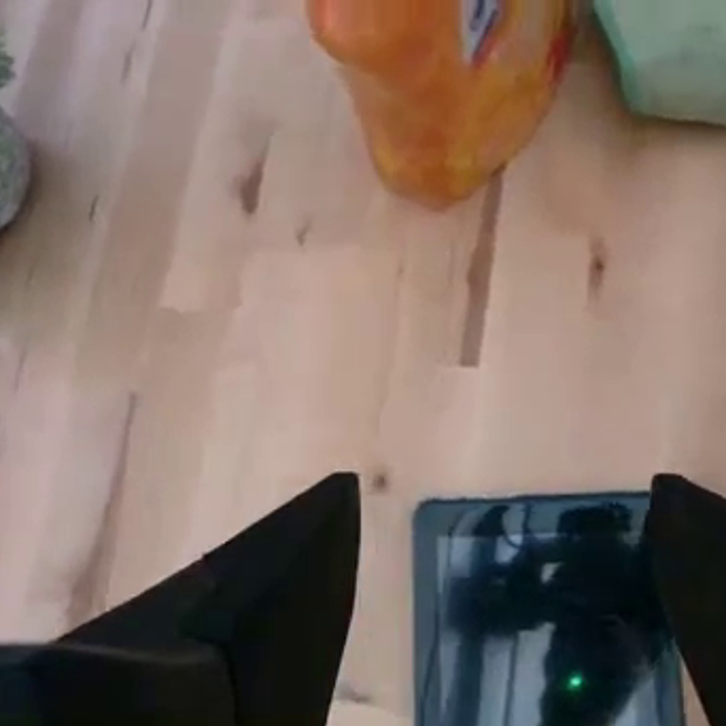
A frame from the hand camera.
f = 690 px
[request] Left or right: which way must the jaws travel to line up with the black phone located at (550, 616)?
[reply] right
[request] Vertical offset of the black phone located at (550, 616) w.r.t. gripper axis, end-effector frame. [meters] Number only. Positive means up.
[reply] -0.148
